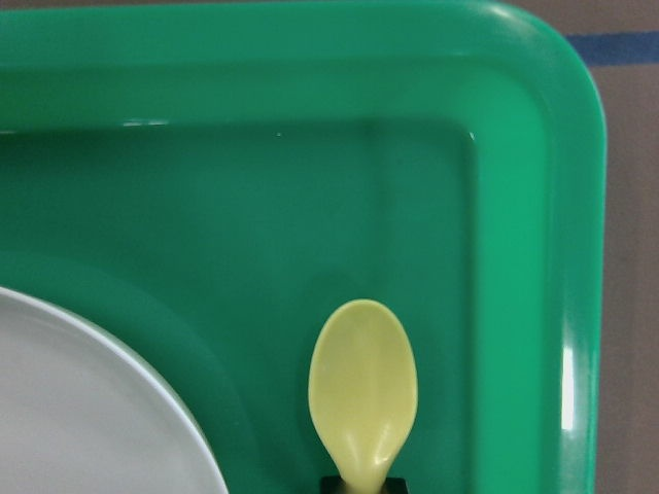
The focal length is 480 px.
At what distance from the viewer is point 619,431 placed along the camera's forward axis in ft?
0.544

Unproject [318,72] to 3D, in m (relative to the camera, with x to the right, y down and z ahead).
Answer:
(-0.003, -0.047, 0.127)

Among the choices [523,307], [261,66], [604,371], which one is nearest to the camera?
[261,66]

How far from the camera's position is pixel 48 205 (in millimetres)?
152

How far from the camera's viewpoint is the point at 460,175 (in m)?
0.153

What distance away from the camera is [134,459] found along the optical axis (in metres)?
0.154

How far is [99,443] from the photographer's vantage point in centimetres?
15.3

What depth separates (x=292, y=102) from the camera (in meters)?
0.142

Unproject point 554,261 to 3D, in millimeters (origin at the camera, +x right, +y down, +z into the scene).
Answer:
(61, 4, 130)

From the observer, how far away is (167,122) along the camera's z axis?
0.149m

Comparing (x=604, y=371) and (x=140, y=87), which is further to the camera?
(x=604, y=371)

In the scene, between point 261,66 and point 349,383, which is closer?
point 261,66

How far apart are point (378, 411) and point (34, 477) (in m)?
0.114

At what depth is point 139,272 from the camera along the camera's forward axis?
154 millimetres

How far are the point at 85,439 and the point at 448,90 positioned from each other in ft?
0.513

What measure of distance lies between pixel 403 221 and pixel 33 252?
119mm

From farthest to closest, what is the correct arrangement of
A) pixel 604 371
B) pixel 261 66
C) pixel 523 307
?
pixel 604 371 > pixel 523 307 > pixel 261 66

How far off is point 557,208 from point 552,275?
0.060 feet

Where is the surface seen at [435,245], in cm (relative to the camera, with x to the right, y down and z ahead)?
(3.4, -0.1, 15.6)

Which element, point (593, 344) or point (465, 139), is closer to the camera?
point (593, 344)

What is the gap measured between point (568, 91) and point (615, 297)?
0.255 feet

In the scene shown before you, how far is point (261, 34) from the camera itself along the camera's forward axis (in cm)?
11.6

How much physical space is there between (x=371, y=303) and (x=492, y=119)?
0.217 ft
